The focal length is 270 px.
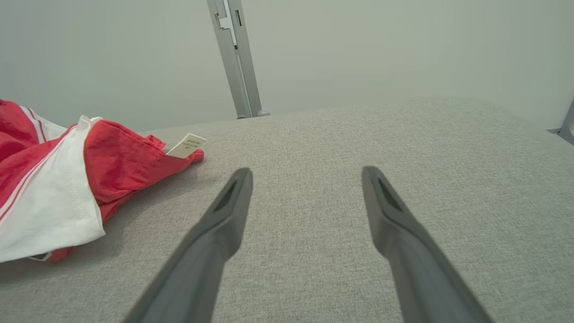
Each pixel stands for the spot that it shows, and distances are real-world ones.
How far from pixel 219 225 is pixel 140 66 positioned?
2.270ft

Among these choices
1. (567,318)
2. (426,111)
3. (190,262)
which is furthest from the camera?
(426,111)

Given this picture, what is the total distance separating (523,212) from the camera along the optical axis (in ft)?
0.743

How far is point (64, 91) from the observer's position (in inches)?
26.33

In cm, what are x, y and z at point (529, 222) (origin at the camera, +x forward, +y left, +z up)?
(21.9, -20.3, -5.1)

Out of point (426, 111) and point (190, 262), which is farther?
point (426, 111)

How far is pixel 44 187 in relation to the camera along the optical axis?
22.6 cm

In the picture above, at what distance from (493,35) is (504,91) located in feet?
0.544

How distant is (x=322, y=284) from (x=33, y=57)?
80.8 centimetres

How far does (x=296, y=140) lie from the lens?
0.356m

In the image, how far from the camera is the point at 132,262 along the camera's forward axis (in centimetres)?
23.0

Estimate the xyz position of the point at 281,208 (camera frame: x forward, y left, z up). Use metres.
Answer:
(0.258, 0.005, -0.044)

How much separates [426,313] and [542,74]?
2.970 feet

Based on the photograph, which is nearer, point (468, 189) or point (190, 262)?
point (190, 262)

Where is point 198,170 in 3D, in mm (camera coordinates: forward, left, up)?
(323, 103, -10)

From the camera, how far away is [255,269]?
21.2 centimetres

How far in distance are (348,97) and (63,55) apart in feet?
2.238

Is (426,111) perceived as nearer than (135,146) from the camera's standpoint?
No

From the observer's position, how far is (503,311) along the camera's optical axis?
0.555 feet

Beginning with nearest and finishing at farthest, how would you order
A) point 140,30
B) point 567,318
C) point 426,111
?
1. point 567,318
2. point 426,111
3. point 140,30

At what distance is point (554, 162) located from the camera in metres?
0.276

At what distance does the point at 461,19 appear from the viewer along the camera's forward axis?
0.578 metres

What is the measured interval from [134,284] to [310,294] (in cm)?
13.5
